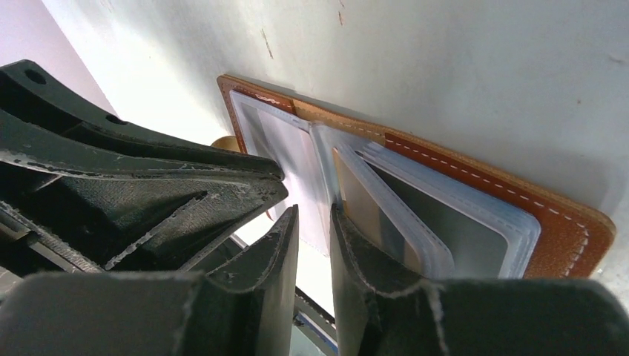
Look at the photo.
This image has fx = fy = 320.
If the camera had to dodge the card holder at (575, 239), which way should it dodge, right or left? left
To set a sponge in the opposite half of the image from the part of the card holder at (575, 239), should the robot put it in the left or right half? left
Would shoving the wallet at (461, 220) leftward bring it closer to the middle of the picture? yes
